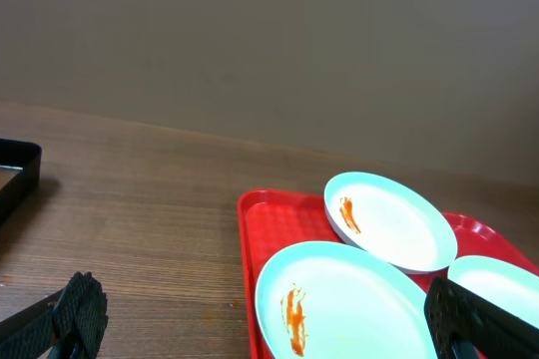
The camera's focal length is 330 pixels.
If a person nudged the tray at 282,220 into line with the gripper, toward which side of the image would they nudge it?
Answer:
Left.
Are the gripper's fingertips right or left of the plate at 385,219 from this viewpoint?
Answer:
Left.
